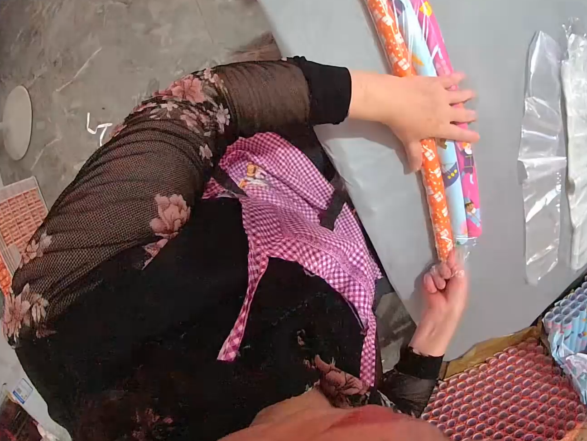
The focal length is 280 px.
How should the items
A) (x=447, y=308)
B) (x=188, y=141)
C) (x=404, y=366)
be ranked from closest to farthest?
1. (x=188, y=141)
2. (x=447, y=308)
3. (x=404, y=366)

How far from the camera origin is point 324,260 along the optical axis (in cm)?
27.0

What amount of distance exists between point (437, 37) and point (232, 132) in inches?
11.64

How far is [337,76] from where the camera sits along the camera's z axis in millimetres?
267

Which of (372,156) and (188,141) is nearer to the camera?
(188,141)

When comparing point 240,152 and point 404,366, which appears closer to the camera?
point 240,152

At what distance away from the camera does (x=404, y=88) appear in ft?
0.891

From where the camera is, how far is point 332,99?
0.910ft

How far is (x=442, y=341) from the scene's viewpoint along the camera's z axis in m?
0.376

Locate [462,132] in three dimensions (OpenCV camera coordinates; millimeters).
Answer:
(224, -115, 308)

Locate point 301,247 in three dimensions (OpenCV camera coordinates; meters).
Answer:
(0.007, 0.024, 0.250)

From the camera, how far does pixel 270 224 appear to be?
26.7 centimetres

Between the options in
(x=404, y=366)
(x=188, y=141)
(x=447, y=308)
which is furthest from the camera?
(x=404, y=366)

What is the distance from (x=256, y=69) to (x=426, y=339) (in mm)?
444

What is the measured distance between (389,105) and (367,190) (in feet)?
0.480

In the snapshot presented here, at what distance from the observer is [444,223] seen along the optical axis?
381mm

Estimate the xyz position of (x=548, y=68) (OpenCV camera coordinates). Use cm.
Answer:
(43.8, -25.7, 27.4)

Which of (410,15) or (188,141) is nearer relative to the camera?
(188,141)

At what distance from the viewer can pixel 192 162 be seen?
19.6 centimetres

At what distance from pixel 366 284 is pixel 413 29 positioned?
0.327 metres

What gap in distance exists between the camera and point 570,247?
1.312 ft

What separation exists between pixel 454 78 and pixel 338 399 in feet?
1.227

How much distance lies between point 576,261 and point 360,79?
2.204ft
